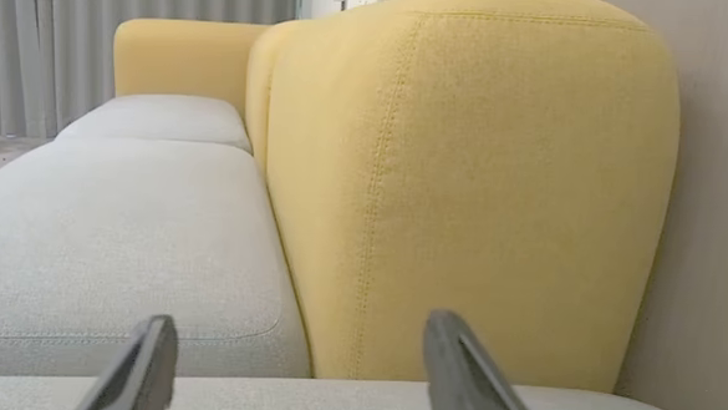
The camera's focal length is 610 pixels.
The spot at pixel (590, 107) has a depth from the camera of 55.6 centimetres.
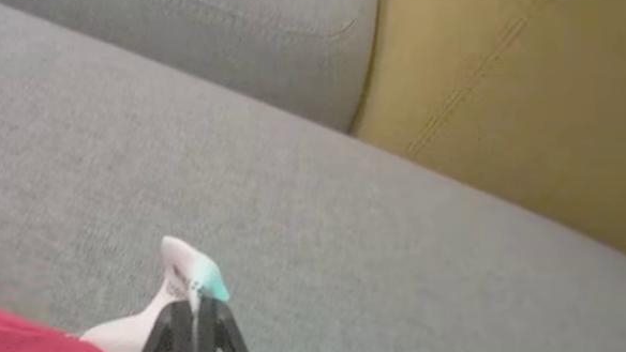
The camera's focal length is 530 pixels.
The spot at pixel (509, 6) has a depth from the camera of 35.6 centimetres.
